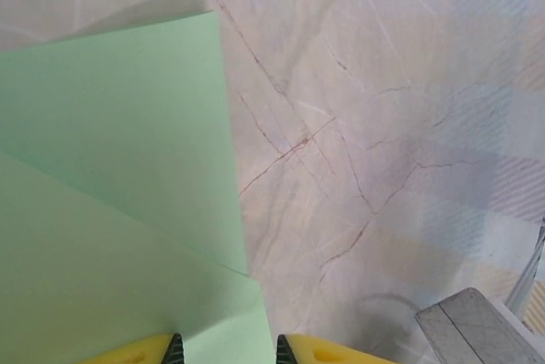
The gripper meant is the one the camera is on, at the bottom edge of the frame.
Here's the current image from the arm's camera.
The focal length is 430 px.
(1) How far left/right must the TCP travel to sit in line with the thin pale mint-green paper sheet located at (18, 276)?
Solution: Should be 3.2 cm to the left.
